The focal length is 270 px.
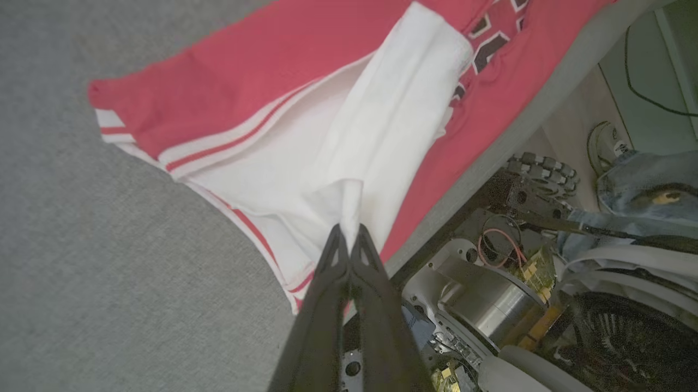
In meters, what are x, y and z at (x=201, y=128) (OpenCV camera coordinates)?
(-0.076, -0.041, 0.135)

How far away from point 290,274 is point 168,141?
98mm

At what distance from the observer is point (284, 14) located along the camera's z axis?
14.4cm

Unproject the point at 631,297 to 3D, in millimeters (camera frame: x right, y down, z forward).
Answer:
(239, 77, 212)

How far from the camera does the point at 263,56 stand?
14.2cm

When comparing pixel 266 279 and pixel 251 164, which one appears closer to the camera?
pixel 251 164

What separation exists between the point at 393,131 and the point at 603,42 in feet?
1.029

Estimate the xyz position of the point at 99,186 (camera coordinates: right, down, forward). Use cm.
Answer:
(-12.8, -1.1, 13.2)

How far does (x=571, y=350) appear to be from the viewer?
10.29 inches

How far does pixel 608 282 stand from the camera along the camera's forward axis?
0.227 meters

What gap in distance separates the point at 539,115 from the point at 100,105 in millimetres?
328

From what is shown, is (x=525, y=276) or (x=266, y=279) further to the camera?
(x=525, y=276)

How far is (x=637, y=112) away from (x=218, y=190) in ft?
3.598

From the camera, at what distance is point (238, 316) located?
0.170m

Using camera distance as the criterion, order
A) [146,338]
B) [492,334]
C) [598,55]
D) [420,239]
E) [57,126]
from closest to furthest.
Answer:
[57,126] < [146,338] < [420,239] < [598,55] < [492,334]

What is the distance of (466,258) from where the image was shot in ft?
1.560

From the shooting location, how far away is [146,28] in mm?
129

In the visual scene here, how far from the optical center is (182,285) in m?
0.153

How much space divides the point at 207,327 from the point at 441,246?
390 millimetres

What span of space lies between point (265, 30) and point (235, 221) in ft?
0.354

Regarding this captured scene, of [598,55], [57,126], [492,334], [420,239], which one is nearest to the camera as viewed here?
[57,126]

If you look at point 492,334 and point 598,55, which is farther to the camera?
point 492,334

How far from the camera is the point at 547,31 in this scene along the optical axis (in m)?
0.203
